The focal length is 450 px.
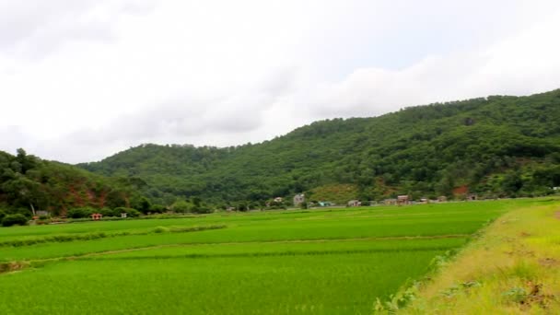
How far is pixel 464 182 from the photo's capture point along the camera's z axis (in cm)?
7950

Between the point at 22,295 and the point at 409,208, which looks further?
the point at 409,208

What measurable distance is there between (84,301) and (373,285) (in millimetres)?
7210

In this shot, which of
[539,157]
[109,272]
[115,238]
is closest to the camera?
[109,272]

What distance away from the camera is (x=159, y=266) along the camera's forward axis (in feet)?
56.4

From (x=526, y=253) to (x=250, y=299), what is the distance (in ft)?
20.5

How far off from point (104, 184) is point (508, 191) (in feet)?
215

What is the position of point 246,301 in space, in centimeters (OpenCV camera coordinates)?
(-75, 322, 1002)

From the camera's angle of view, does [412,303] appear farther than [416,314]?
Yes

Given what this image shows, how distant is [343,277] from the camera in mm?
11992

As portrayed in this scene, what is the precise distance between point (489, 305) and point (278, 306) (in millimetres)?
5026

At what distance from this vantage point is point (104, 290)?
12.6 metres

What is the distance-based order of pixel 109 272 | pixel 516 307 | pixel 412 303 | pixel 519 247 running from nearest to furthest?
1. pixel 516 307
2. pixel 412 303
3. pixel 519 247
4. pixel 109 272

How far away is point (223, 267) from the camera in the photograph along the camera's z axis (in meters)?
15.8

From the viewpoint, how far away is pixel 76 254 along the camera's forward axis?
23406 millimetres

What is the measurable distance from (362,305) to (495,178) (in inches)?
2956

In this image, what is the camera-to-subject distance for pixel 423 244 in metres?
18.6

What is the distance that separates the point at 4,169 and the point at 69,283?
59.2 m

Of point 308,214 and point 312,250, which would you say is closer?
point 312,250

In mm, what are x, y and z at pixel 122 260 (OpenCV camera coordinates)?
(-7153, 4650, 20312)

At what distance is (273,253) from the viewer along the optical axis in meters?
19.0

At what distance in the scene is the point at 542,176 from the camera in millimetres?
68938

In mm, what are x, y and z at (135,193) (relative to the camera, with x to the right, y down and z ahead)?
(-24884, 6281, 77438)
